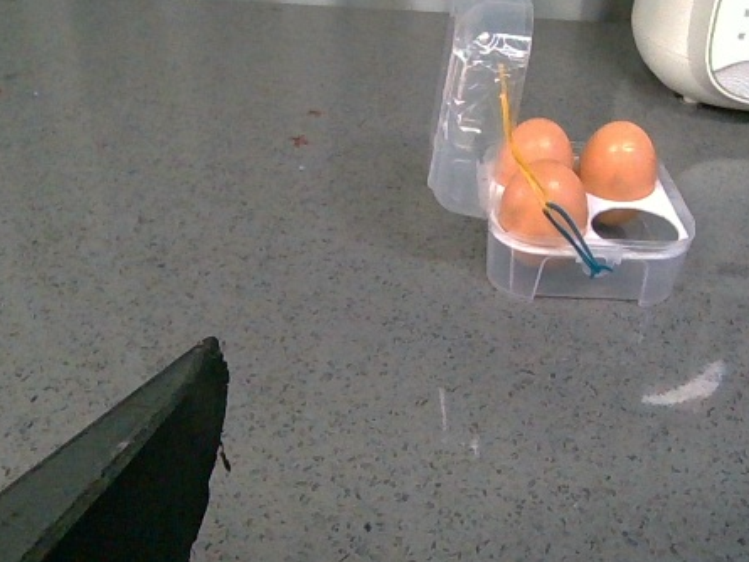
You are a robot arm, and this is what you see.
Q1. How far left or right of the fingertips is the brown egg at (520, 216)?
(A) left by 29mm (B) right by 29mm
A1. B

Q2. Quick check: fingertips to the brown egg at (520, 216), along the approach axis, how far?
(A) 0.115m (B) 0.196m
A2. B

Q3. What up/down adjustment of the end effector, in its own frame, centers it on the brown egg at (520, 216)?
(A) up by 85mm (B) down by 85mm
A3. B

